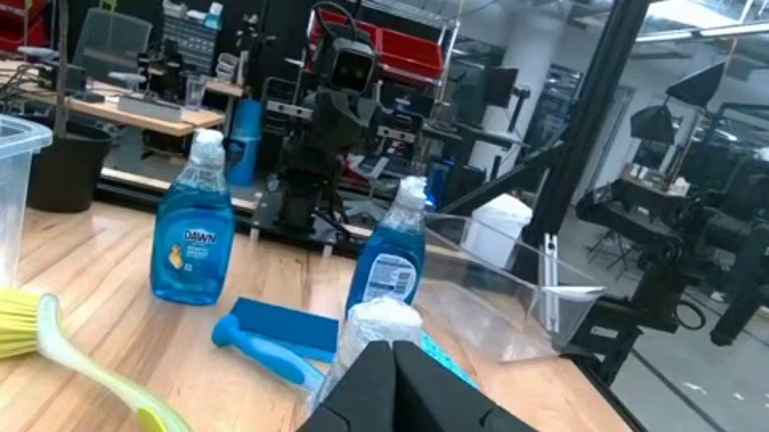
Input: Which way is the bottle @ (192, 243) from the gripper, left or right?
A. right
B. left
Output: B.
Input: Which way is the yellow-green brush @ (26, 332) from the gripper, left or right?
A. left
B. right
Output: A.
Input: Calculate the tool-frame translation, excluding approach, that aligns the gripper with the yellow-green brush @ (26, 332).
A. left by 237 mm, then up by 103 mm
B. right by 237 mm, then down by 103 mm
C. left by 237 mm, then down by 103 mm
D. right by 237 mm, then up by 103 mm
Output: C.
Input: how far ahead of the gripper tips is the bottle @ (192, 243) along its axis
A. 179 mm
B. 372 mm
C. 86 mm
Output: B.
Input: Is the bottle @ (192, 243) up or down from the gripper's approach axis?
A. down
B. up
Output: A.
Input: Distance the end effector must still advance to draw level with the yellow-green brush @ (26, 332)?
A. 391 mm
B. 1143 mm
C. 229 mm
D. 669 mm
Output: C.
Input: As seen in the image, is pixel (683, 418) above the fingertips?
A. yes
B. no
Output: B.
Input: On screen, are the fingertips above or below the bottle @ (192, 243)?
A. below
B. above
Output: A.
